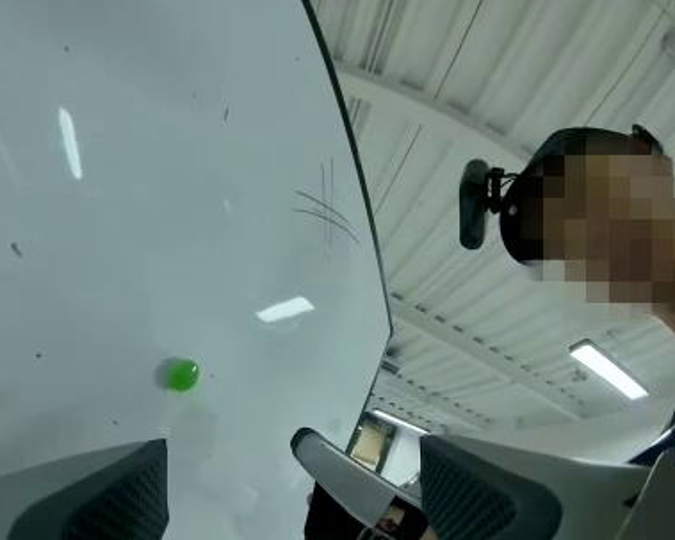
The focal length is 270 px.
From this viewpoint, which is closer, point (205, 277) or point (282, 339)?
point (205, 277)

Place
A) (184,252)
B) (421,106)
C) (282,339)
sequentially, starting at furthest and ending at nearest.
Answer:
(421,106), (282,339), (184,252)

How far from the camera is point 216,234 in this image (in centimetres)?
24.1

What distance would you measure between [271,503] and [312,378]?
24.1 centimetres

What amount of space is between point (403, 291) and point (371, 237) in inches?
84.45

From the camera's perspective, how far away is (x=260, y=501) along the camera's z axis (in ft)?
1.07

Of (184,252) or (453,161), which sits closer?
(184,252)

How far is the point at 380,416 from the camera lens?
4747 millimetres

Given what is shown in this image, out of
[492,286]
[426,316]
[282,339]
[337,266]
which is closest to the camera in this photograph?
[282,339]

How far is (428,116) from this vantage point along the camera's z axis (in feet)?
4.35

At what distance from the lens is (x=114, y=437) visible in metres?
0.14

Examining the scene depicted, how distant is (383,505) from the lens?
0.14 metres

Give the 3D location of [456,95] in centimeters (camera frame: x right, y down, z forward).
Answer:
(66.0, -96.1, 133.5)

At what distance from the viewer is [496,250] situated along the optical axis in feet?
6.34

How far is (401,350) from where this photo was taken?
3360 mm

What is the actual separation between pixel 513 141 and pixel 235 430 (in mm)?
1837

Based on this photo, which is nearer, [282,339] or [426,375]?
[282,339]

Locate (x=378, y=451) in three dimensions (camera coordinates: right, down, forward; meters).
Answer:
(0.870, 3.433, 4.435)

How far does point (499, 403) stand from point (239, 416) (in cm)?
437.0

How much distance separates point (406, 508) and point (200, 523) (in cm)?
27.1

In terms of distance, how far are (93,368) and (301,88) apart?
40.5cm

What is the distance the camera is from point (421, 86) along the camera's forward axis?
1.37 meters

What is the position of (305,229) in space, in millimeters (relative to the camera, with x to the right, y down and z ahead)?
(-45, -59, 380)
